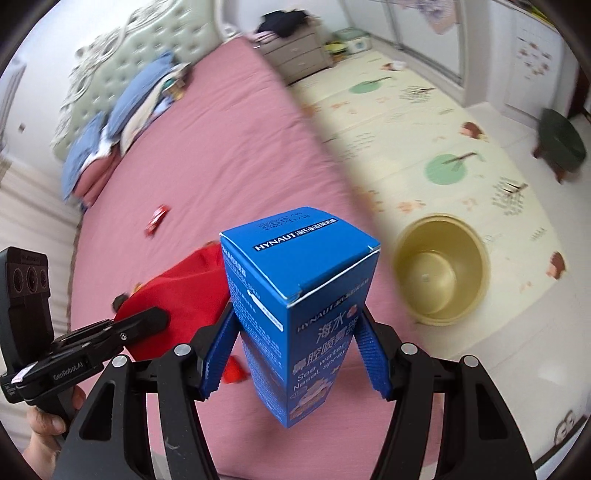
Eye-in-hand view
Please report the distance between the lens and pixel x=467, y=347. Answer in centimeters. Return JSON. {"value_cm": 57.5}
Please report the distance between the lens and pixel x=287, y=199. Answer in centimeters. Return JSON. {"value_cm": 41.4}
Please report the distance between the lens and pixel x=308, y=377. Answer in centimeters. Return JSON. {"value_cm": 10.0}
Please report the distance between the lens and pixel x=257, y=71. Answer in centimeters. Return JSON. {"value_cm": 68.3}
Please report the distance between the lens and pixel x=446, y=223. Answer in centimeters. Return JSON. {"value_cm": 51.5}
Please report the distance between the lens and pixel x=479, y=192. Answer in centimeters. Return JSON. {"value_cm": 68.8}
